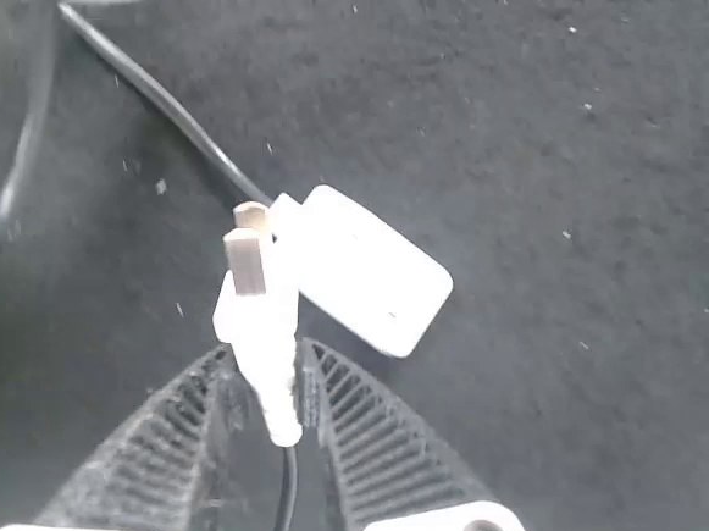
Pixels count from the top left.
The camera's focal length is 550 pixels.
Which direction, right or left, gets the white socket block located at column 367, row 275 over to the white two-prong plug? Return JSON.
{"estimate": "left"}
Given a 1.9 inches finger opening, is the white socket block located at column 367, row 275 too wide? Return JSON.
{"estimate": false}
